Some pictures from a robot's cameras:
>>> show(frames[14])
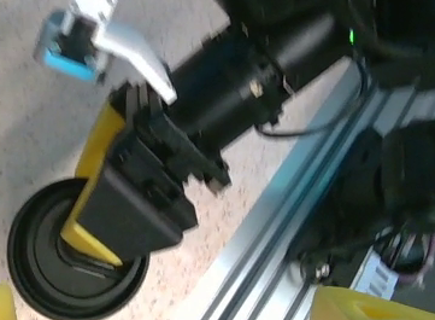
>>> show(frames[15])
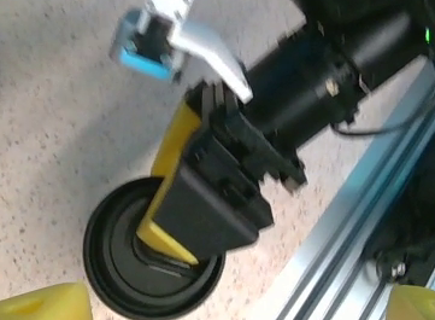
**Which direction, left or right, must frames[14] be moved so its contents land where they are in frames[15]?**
Right.

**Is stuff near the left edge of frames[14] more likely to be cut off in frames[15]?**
No.

